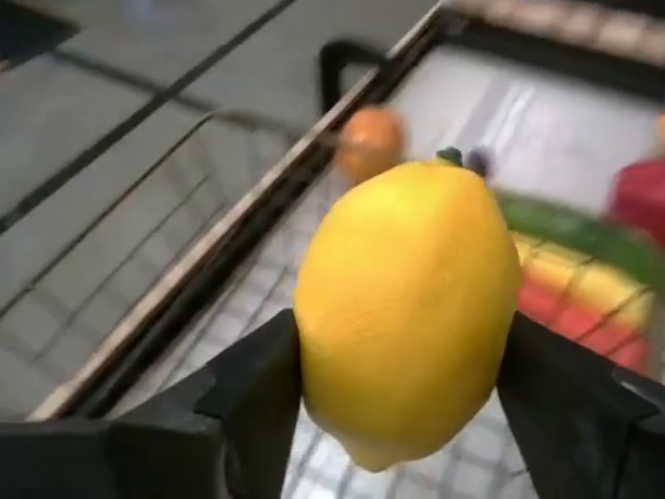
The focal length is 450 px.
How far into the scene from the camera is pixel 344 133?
1.376 ft

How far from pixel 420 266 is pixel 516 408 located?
0.039 meters

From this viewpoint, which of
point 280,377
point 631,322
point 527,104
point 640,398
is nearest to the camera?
point 640,398

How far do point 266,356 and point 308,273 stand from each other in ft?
0.064

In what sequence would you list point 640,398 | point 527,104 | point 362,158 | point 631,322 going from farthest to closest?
point 527,104 → point 362,158 → point 631,322 → point 640,398

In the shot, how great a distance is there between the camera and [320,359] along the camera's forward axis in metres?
0.085

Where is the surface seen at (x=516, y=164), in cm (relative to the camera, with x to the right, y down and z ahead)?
(17.8, -8.2, 42.5)

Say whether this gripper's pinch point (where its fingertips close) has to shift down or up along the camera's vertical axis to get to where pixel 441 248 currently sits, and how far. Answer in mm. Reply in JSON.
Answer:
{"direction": "up", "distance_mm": 20}

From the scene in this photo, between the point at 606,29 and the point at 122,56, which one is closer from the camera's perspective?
the point at 606,29

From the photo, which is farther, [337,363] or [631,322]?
[631,322]

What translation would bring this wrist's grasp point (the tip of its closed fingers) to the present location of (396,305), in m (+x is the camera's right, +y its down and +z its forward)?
(-0.005, -0.010, -0.031)

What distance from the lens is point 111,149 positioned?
1789 mm

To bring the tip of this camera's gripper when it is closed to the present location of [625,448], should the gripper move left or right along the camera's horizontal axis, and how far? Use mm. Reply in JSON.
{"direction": "right", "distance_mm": 23}

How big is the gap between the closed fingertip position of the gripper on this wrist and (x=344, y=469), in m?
0.213

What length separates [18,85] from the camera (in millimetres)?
2082

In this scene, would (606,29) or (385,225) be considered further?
(606,29)

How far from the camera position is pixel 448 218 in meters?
0.080

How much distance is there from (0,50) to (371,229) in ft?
9.466

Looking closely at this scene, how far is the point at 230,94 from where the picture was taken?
1.948 metres

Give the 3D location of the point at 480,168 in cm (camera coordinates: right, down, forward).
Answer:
(14.1, -7.7, 42.2)

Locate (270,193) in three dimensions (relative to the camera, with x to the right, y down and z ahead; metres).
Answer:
(-0.055, -0.051, 0.411)

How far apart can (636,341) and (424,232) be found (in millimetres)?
279

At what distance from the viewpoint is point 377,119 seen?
1.246ft

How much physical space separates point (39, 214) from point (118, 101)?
0.627 m

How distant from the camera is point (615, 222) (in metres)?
0.366

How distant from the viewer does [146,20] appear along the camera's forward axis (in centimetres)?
237.4

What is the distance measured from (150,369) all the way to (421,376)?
299 millimetres
